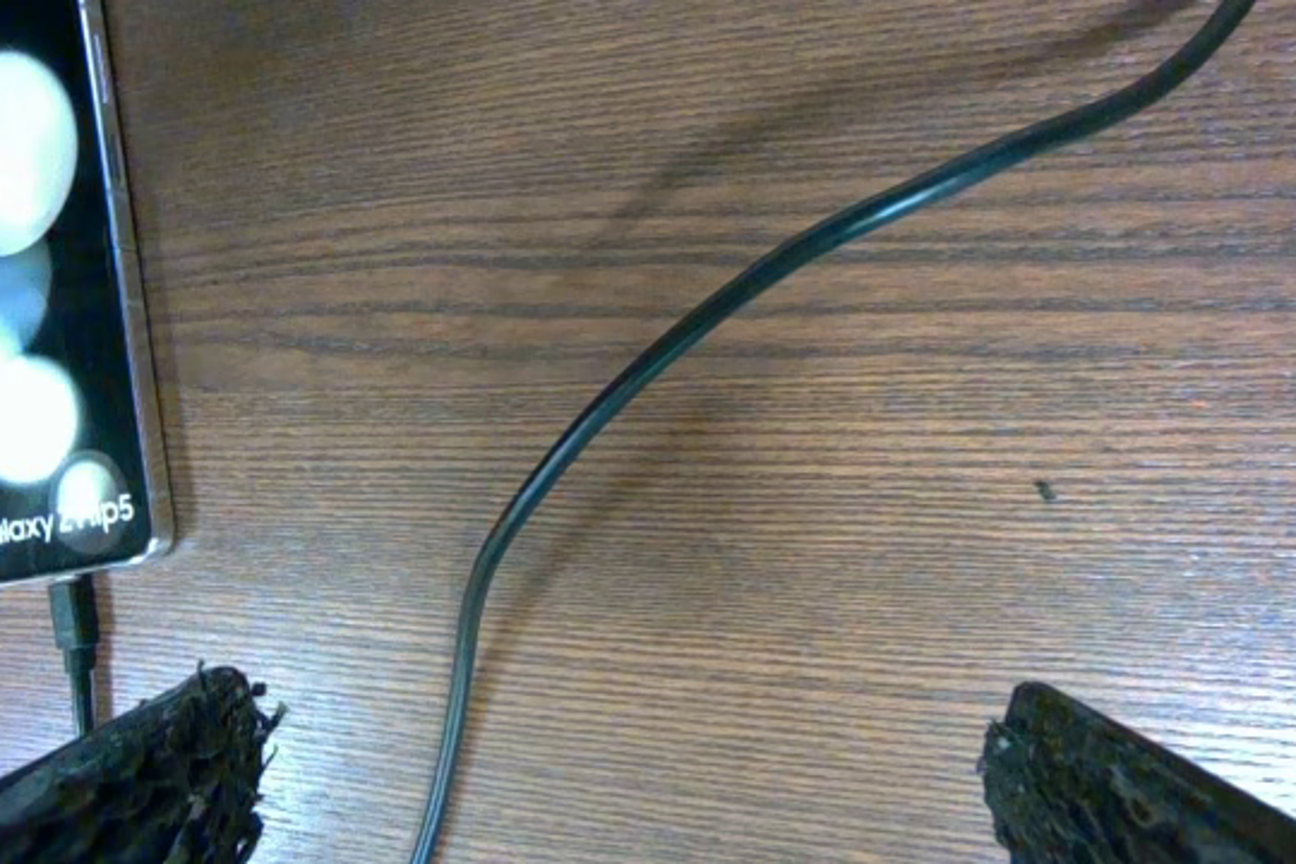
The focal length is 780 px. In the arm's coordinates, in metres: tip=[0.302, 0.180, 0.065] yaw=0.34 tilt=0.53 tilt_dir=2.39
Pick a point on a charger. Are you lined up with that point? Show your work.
Charger: pixel (469, 603)
Where the gripper would land: (726, 603)
Gap right in the image ≈ -0.053 m
Gap up in the image ≈ 0.000 m
Image right, in the arm's axes = (cos(yaw), sin(yaw)) = (cos(0.34), sin(0.34)) = (0.943, 0.333)
Image up, in the arm's axes = (-sin(yaw), cos(yaw)) = (-0.333, 0.943)
Move = gap right × image right + gap up × image up = -0.053 × (0.943, 0.333) + 0.000 × (-0.333, 0.943) = (-0.050, -0.018) m
New position = tip + move = (0.302, 0.180) + (-0.050, -0.018) = (0.252, 0.162) m
Length of the move = √((-0.050)² + (-0.018)²) = 0.053 m
Lined up (within 0.02 m)? 0.053 ≥ 0.02, so no
